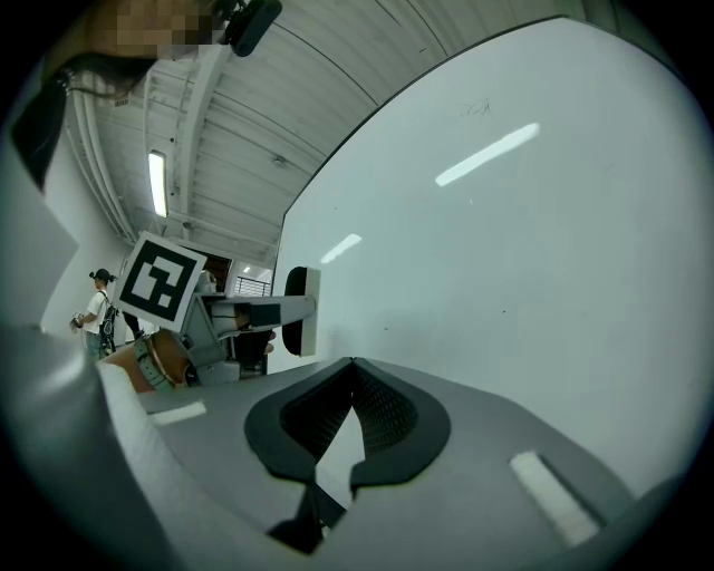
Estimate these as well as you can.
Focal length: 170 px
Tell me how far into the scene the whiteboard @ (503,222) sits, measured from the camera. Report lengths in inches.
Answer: 4.7
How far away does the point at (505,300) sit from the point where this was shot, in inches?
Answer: 4.4
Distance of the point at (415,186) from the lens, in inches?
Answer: 7.8
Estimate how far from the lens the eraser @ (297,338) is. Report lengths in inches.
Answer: 7.5
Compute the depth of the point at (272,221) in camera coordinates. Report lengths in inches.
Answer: 90.8
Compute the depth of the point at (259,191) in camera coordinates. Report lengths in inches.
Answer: 68.2
